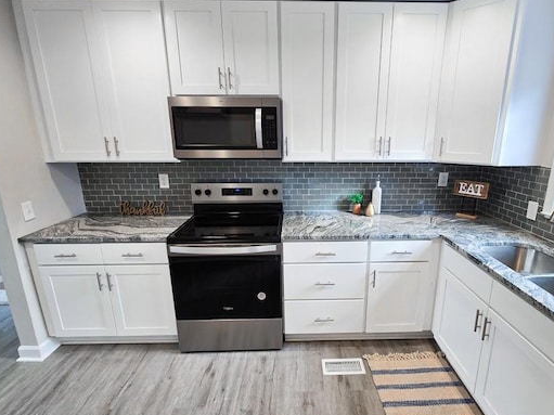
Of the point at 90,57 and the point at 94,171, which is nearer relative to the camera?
the point at 90,57

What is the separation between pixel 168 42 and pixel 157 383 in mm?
2345

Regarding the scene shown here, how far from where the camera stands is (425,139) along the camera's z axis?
2019 millimetres

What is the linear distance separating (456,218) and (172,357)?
2521 mm

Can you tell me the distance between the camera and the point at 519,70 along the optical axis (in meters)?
1.55

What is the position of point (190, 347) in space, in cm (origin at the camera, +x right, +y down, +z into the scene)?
(-64, 107, 218)

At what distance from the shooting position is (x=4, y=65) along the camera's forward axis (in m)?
1.99

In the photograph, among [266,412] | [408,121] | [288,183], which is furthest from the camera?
[288,183]

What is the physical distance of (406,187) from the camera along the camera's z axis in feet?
7.80

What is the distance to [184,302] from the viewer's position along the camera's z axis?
6.84 ft

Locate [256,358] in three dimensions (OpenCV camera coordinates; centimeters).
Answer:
(-14, 113, 209)

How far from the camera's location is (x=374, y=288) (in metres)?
2.00

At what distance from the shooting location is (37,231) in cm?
217

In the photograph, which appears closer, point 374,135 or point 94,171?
point 374,135

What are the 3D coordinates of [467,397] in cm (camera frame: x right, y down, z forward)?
(121, 120, 163)

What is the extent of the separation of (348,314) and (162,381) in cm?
138

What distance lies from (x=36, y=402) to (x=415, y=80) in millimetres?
3333

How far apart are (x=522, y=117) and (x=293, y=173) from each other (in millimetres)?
1664

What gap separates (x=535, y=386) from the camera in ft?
3.57

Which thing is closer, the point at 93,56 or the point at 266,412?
the point at 266,412

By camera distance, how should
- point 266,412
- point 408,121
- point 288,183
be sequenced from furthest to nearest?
point 288,183, point 408,121, point 266,412

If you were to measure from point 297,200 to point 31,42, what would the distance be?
7.19 feet

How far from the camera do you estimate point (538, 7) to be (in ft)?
4.84
